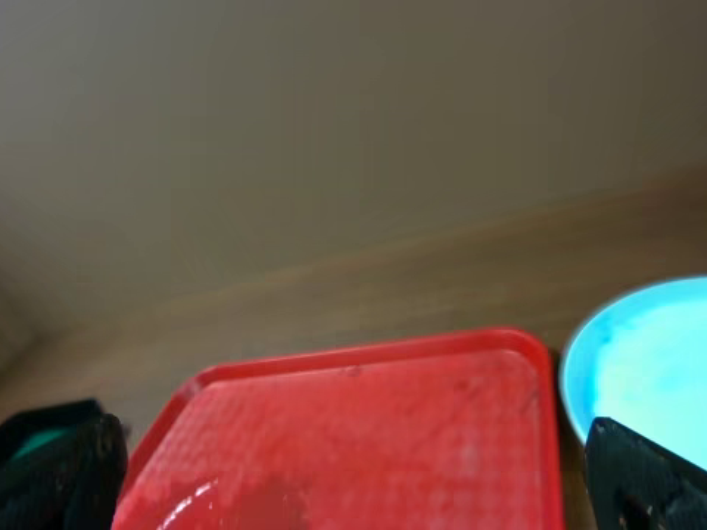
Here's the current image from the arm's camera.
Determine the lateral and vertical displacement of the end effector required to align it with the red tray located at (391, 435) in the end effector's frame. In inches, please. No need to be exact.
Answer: The gripper should go 1 inch right and 8 inches down.
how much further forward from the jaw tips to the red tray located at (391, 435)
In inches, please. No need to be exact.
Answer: 8 inches.
